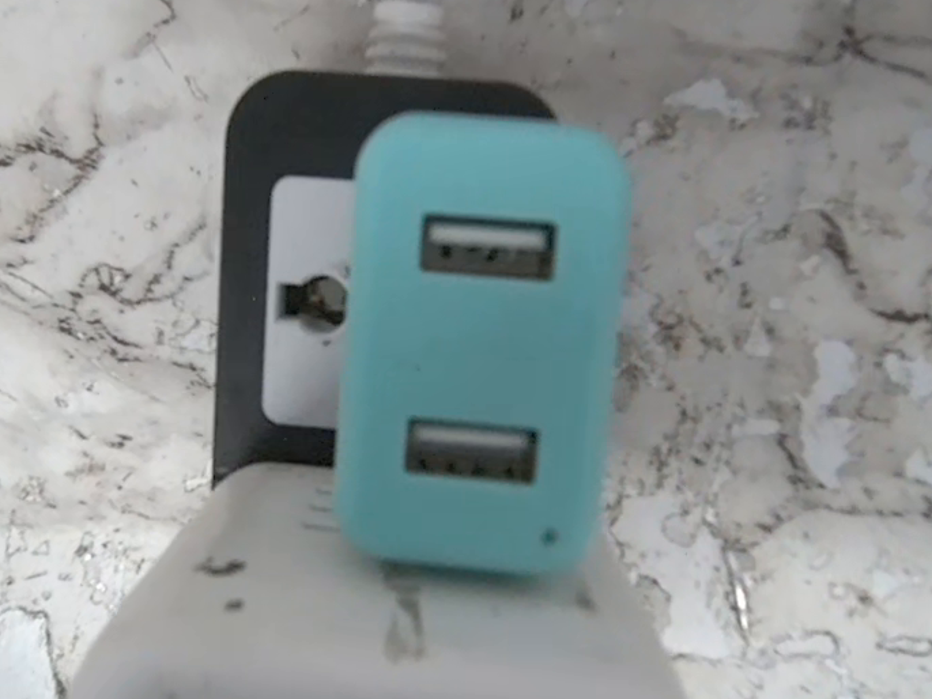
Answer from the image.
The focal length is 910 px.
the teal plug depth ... 0.08m.
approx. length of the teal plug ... 0.04m.
